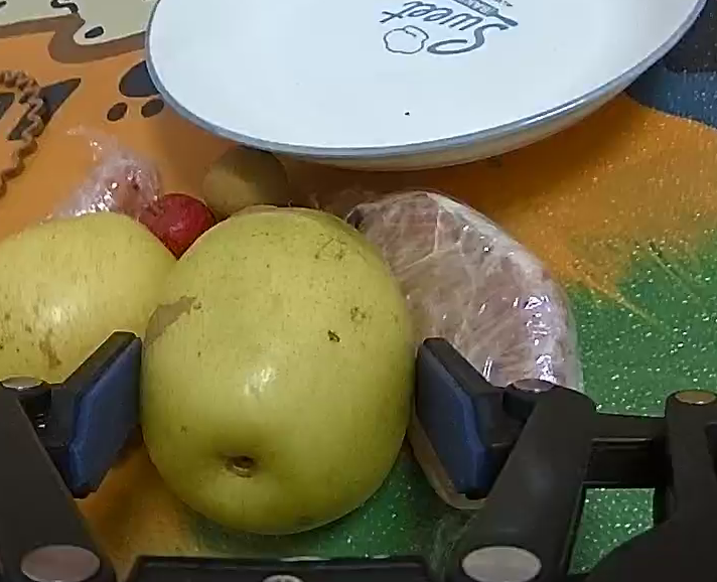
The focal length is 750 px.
How far is it from the spot at 267,444 over to the spot at 486,431 (cm)? Roughly is fine. 4 cm.
How far away does the spot at 502,50 sit from the point where this was shot (cm)? Roughly is fine. 25 cm.
Which is farther from the spot the photo was taken from, the spot at 267,444 or the spot at 50,522? The spot at 267,444.
How far does the spot at 289,547 lie from the point of view of this shot (cm)? Roughly is fine. 17 cm.
The spot at 259,296 and the spot at 486,431: which is further from the camera? The spot at 259,296.
Please report the distance between the lens and the spot at 146,172. [cm] Roughly is fine. 24 cm.
